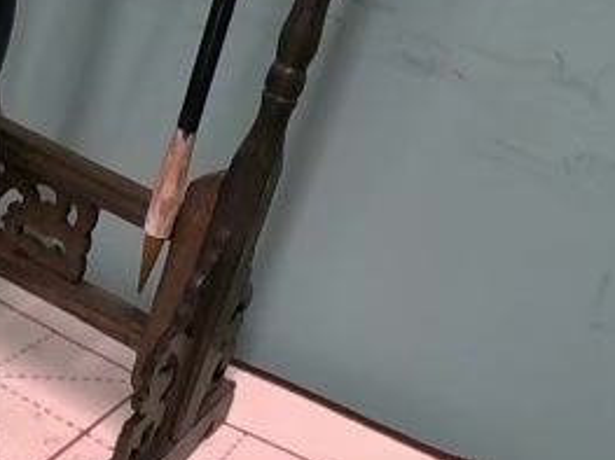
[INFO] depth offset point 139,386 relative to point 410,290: -10.4 centimetres.
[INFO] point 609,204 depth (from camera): 37.6 centimetres.
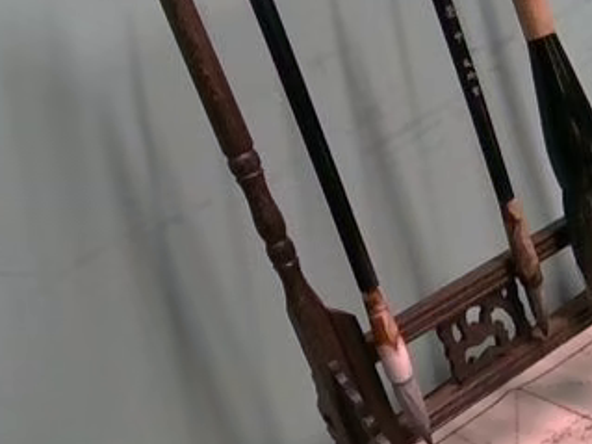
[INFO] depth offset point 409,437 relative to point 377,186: -13.9 centimetres.
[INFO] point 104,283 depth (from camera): 36.1 centimetres.
